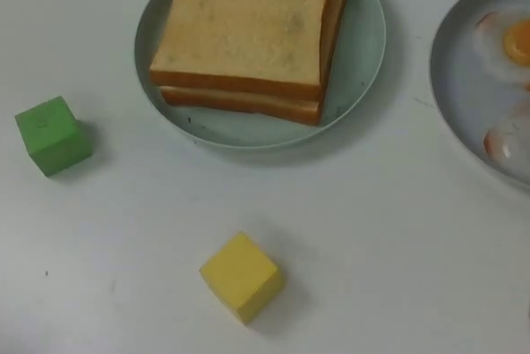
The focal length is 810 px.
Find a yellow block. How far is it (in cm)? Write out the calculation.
Location: (242, 275)
Endpoints: (217, 251), (268, 302)
Size in the image = √((268 - 217)² + (302 - 251)²) = 72 px
Real size ≈ 4.4 cm
Distance = focal length · real size / size in the image = 810 · 4.4 / 72 = 49.5 cm
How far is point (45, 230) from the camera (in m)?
0.549
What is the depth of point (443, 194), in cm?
53.9
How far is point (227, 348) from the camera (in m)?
0.498
